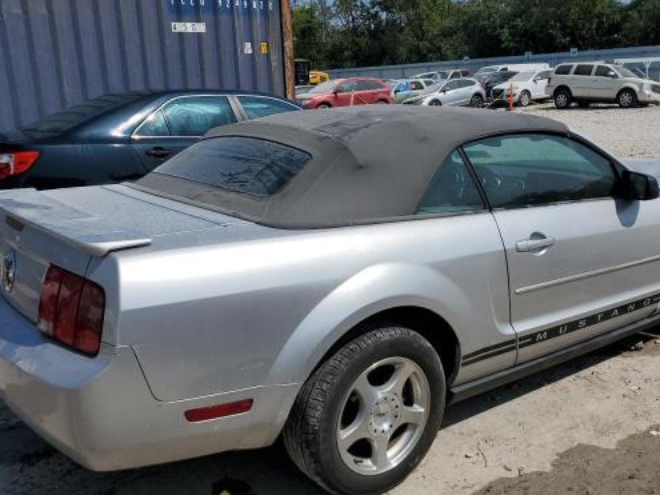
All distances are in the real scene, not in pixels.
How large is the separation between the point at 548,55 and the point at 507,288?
143ft

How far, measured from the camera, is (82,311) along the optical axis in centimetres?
242

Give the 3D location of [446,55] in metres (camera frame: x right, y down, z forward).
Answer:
(9.26, -15.29, 57.59)

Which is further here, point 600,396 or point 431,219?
point 600,396

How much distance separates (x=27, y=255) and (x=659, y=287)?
3259mm

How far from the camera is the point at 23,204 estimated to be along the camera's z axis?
3.10 m

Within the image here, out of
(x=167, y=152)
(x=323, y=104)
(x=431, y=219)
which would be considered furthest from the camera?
(x=323, y=104)

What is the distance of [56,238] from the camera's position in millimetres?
2615

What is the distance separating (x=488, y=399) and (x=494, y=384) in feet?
1.67

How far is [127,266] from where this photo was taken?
2.35 m

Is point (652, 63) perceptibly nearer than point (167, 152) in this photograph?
No

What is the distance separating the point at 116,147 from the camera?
6.15 meters

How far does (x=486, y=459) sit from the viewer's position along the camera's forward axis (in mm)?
3180

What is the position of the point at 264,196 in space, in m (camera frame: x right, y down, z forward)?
(-0.26, -0.20, 2.95)

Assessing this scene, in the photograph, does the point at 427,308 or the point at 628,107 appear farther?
the point at 628,107

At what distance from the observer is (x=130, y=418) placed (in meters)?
2.36

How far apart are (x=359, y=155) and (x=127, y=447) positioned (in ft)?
4.75

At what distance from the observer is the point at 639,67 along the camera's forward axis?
112 feet

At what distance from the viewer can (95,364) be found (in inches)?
91.9

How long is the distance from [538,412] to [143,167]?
4.03m

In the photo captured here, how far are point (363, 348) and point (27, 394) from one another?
1.18 meters

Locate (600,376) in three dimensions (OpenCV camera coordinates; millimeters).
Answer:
(1543, 737, 4027)

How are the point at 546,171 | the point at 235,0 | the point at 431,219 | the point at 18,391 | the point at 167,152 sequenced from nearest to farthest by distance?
the point at 18,391 < the point at 431,219 < the point at 546,171 < the point at 167,152 < the point at 235,0
